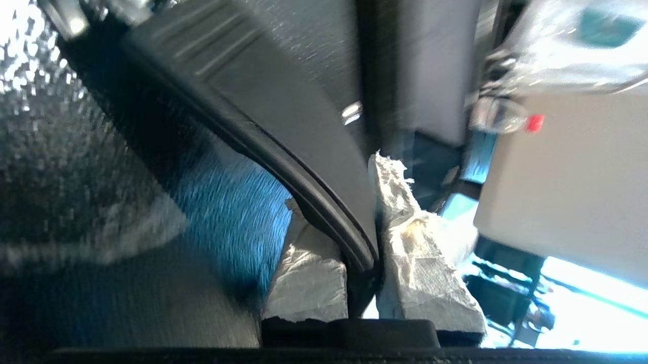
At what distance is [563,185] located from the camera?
2.274 ft

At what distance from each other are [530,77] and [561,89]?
0.194ft

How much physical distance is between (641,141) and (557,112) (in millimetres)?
152

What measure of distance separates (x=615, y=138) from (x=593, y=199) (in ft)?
0.42

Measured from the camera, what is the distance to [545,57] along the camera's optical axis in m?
0.55

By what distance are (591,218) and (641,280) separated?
135 millimetres

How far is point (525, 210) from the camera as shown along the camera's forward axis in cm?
73.5

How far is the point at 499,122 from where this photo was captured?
0.70 meters

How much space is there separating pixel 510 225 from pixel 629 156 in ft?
0.84

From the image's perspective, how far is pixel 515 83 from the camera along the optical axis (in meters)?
0.58

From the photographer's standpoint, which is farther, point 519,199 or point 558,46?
point 519,199

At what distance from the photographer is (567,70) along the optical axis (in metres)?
0.56

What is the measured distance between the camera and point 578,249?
26.33 inches

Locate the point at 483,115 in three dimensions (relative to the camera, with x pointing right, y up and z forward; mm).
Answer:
(354, 150, 709)

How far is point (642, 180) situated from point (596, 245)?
15.1 centimetres

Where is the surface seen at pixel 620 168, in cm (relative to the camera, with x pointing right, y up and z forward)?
(60.0, 3.0, 64.0)

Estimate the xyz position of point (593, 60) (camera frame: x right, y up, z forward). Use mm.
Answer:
(461, 208, 543)

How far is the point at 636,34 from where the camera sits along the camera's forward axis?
52.2cm

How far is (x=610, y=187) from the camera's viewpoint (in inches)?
25.49
